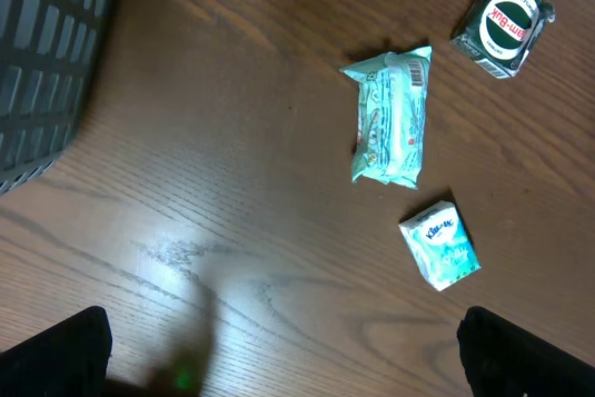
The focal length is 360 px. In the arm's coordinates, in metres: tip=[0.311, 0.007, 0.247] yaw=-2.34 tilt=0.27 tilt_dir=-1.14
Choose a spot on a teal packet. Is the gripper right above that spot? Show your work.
Teal packet: at (392, 76)
Where the gripper would land: (254, 182)
Gap right in the picture ≈ 0.114 m
Gap up in the picture ≈ 0.095 m
Picture right, in the arm's axes = (cos(yaw), sin(yaw)) = (cos(-2.34), sin(-2.34)) = (-0.696, -0.718)
Picture up, in the arm's axes = (-sin(yaw), cos(yaw)) = (0.718, -0.696)
Move = gap right × picture right + gap up × picture up = 0.114 × (-0.696, -0.718) + 0.095 × (0.718, -0.696) = (-0.011, -0.148) m
Target = tip + move = (0.311, 0.007) + (-0.011, -0.148) = (0.300, -0.141) m
Length of the move = √((-0.011)² + (-0.148)²) = 0.148 m
Lined up (within 0.02 m)? 0.148 ≥ 0.02, so no
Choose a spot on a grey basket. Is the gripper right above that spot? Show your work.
Grey basket: at (10, 49)
Where the gripper would land: (254, 182)
Gap right in the picture ≈ -0.118 m
Gap up in the picture ≈ 0.087 m
Picture right, in the arm's axes = (cos(yaw), sin(yaw)) = (cos(-2.34), sin(-2.34)) = (-0.696, -0.718)
Picture up, in the arm's axes = (-sin(yaw), cos(yaw)) = (0.718, -0.696)
Move = gap right × picture right + gap up × picture up = -0.118 × (-0.696, -0.718) + 0.087 × (0.718, -0.696) = (0.145, 0.024) m
Target = tip + move = (0.311, 0.007) + (0.145, 0.024) = (0.456, 0.031) m
Length of the move = √(0.145² + 0.024²) = 0.147 m
Lined up (within 0.02 m)? 0.147 ≥ 0.02, so no
